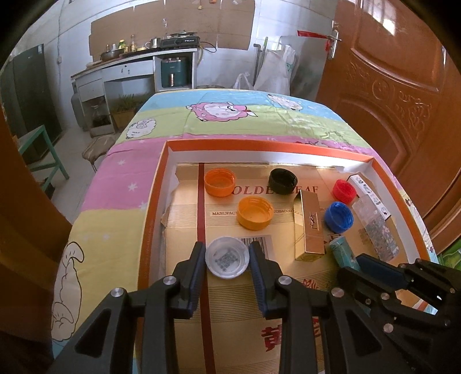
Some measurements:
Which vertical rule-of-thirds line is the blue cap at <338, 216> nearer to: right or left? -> right
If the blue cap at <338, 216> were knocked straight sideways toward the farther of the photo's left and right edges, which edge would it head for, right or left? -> left
